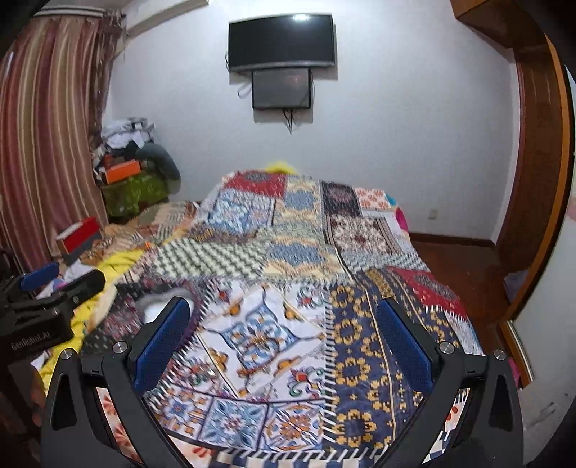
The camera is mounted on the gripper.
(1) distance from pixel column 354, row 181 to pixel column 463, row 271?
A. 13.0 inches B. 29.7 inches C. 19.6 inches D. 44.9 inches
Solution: D.
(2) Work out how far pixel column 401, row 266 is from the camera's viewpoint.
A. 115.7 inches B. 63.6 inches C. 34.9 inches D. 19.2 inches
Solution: D.
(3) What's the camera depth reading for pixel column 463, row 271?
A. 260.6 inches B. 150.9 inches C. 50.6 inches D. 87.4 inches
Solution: C.
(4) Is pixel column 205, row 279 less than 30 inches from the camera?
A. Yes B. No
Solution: A.
